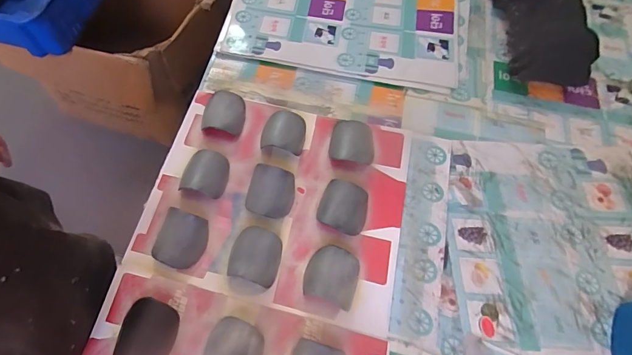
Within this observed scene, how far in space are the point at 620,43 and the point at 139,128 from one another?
1526 mm

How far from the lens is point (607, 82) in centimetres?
96.9

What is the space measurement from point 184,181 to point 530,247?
2.082 ft

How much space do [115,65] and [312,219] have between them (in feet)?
2.67

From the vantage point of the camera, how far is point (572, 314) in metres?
0.71

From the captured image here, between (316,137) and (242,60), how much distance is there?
0.26 m

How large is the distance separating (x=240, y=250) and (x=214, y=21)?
0.88m

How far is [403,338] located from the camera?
2.144 ft

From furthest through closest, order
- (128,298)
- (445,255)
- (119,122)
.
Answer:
(119,122) > (445,255) > (128,298)

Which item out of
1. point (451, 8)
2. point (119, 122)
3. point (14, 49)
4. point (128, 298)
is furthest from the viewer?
point (119, 122)

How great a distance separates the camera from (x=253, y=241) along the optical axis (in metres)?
0.64

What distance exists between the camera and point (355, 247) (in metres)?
0.70

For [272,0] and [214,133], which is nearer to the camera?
[214,133]

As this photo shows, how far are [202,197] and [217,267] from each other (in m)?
0.14

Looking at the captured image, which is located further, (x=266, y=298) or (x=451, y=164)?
(x=451, y=164)

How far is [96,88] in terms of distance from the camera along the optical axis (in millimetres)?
1208

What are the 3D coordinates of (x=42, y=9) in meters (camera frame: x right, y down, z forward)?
(-0.732, -0.449, 0.926)

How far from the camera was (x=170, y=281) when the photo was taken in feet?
2.08

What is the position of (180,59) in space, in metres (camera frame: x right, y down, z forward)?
(-0.490, -0.421, 1.310)

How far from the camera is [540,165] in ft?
2.77

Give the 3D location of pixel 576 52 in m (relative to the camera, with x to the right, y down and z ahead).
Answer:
(0.524, -0.257, 0.853)

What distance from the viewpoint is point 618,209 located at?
0.81 metres

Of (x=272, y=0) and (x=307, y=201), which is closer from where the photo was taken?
(x=307, y=201)
